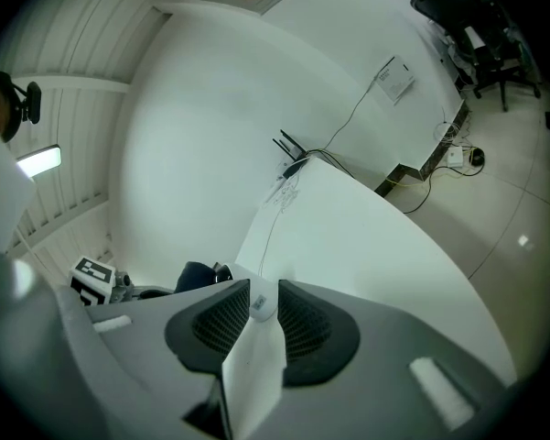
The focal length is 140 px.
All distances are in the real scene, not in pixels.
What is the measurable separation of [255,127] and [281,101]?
26.0cm

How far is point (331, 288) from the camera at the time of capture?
155mm

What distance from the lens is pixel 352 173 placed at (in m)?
0.838

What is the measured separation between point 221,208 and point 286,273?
3.553 ft

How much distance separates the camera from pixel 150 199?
1.175 meters

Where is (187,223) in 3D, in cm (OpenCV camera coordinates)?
(-92.2, 4.1, 129.9)

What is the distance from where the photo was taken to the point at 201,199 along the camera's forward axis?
115.6 centimetres

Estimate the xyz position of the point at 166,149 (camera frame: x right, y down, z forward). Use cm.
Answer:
(-95.7, -61.4, 93.1)

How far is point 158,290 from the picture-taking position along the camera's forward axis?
18.9cm

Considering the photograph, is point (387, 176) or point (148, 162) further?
point (148, 162)

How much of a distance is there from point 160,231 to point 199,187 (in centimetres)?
89.4

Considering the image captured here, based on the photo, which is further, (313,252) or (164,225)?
(164,225)

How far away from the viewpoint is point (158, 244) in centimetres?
150.7

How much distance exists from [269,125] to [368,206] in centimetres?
94.3

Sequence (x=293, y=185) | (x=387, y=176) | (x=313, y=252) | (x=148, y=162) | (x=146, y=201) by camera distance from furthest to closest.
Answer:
(x=146, y=201), (x=148, y=162), (x=387, y=176), (x=293, y=185), (x=313, y=252)

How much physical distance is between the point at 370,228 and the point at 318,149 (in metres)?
0.761

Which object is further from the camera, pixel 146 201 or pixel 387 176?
pixel 146 201

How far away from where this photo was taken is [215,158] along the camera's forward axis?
977mm

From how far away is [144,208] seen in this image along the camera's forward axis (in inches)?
48.81

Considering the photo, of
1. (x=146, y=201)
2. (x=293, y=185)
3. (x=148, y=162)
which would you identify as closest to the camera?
(x=293, y=185)

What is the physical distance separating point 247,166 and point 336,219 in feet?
3.042

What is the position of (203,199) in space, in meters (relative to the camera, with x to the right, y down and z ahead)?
(-0.649, -0.185, 1.157)

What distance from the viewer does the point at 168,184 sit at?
42.96 inches
